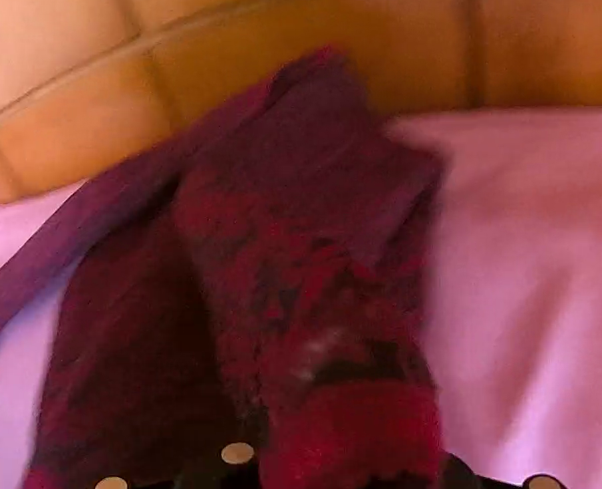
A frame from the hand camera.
distance from camera to the point at (92,145), in inches? Digits only.
23.5
What depth does the camera see the point at (560,176) at, in inches? Digits only.
12.2
From this vantage point, how far off is the point at (487,454), in inches? Digits only.
6.8
Checking: how far is the point at (390,11) from my camera right now, in inches? Digits only.
16.5
Would the point at (370,244) be farther from the viewpoint than the point at (591,43)? Answer yes or no.
no
